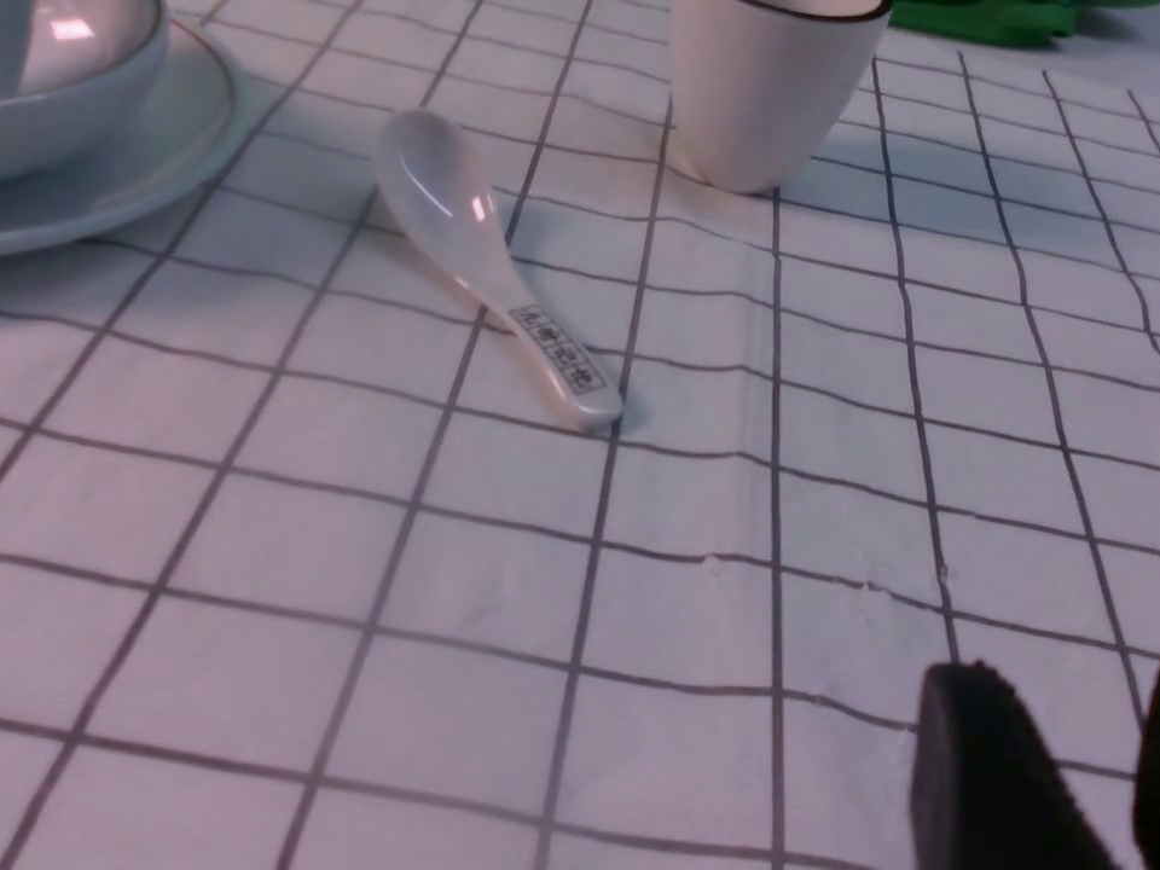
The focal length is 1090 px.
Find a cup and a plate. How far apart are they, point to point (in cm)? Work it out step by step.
Cup: at (771, 56), depth ≈ 37.1 cm
Plate: at (169, 149), depth ≈ 35.8 cm
Offset across the image ≈ 20.0 cm
Depth offset = 37.1 - 35.8 = 1.3 cm
Distance = √(offset across the image² + depth offset²) = √(20.0² + 1.3²) = 20.0 cm
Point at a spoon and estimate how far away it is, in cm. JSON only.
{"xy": [433, 183], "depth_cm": 36.0}
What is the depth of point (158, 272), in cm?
33.0
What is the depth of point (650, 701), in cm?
25.6
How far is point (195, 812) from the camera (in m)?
0.22
